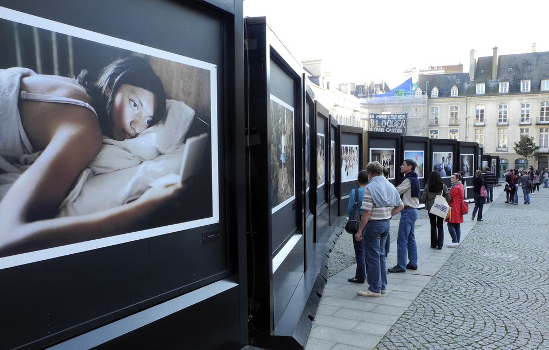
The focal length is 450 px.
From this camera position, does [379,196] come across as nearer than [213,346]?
No

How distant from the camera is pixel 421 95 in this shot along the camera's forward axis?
5222 centimetres

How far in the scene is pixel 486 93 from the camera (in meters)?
67.1

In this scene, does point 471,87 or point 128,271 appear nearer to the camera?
point 128,271

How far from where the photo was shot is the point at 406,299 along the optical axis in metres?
6.05

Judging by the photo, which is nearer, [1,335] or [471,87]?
[1,335]

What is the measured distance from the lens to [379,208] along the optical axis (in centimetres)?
598

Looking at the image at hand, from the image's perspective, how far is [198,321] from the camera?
278cm

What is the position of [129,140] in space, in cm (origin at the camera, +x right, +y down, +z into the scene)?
(-76, -18, 239)

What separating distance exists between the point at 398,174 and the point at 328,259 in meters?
10.3

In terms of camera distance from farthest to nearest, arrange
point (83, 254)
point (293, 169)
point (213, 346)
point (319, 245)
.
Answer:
point (319, 245) → point (293, 169) → point (213, 346) → point (83, 254)

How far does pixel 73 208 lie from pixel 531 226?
14634mm

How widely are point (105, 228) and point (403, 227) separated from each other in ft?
20.1

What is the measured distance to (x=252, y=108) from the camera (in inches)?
145

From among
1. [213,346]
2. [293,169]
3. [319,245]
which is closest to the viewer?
[213,346]

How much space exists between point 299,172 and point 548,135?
6820cm

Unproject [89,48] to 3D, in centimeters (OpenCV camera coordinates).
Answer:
(-87, -60, 214)

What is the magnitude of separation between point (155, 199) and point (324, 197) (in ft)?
27.2

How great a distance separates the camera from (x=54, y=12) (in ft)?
6.51

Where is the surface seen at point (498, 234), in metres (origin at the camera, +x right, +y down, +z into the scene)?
(5.86, 1.56, 11.88)

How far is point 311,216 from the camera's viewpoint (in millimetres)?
7816

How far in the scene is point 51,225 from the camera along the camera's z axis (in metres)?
2.01

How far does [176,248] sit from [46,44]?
131 cm
